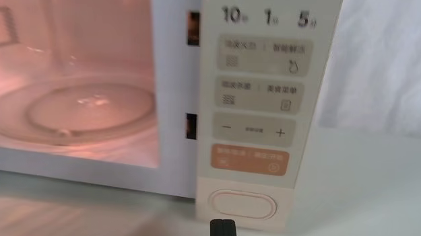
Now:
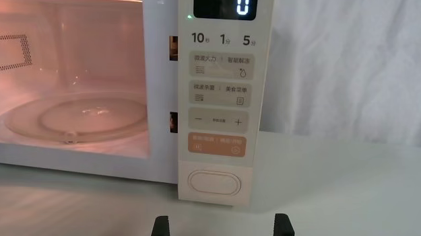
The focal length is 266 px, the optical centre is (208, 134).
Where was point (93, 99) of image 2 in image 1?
[92, 84]
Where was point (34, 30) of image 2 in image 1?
[18, 1]
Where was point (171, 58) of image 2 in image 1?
[189, 42]
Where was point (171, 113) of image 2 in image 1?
[188, 115]
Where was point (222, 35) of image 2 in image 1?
[268, 11]
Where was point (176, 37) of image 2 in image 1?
[196, 14]
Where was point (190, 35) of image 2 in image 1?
[220, 11]
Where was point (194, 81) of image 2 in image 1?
[222, 76]
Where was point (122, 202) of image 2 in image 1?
[127, 221]
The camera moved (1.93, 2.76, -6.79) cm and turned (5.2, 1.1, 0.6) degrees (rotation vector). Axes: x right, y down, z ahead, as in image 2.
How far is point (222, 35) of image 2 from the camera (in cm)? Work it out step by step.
In image 1: (268, 11)
Lens distortion: small
Corrected for the turn = (268, 11) rotated by (-5.2, -1.1, -0.6) degrees = (259, 39)
Disparity in x = 259 − 222 = 37 px
Pixels from centre = 259 − 208 = 51 px
Depth = (focal length × move right − pixels from centre × move ahead) ÷ disparity = (266 × 1.93 − 51 × (-6.79)) ÷ 37 = (513.38 − (-346.29)) ÷ 37 = 859.67 ÷ 37 = 23.2 cm
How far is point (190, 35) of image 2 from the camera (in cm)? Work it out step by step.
In image 1: (220, 11)
Lens distortion: small
Corrected for the turn = (220, 11) rotated by (-5.2, -1.1, -0.6) degrees = (213, 39)
Disparity in x = 213 − 190 = 23 px
Pixels from centre = 213 − 208 = 5 px
Depth = (focal length × move right − pixels from centre × move ahead) ÷ disparity = (266 × 1.93 − 5 × (-6.79)) ÷ 23 = (513.38 − (-33.95)) ÷ 23 = 547.33 ÷ 23 = 23.8 cm
